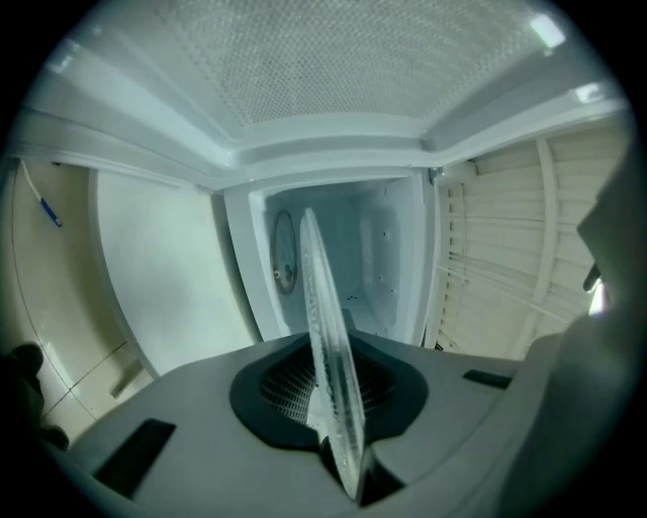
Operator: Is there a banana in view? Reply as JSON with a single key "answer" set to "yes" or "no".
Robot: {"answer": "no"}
Operator: What is the distance between the camera and the spot at pixel [223, 150]? Use centimeters.
Robot: Maybe 7 centimeters.
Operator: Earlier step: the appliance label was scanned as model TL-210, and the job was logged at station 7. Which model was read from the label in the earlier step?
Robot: The label was scanned as model TL-210.
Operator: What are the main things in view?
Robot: Microwave, clear plate, gripper, tiled floor
Operator: Which of these is closer to the viewer: the microwave at [355, 252] or the spot at pixel [451, 210]?
Robot: The microwave at [355, 252] is the nearer one.
Operator: Compute the depth of the spot at pixel [381, 169] in camera coordinates. Use centimeters.
Robot: About 14 centimeters from the camera.
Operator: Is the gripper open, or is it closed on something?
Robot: Closed on something thin
